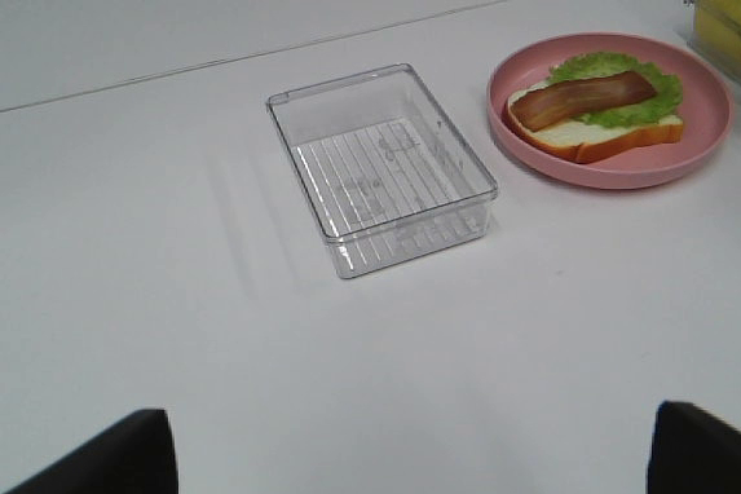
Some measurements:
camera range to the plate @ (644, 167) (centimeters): 53.9
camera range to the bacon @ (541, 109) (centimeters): 55.3
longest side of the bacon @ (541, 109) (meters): 0.126
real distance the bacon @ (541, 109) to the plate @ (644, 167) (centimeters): 10.0
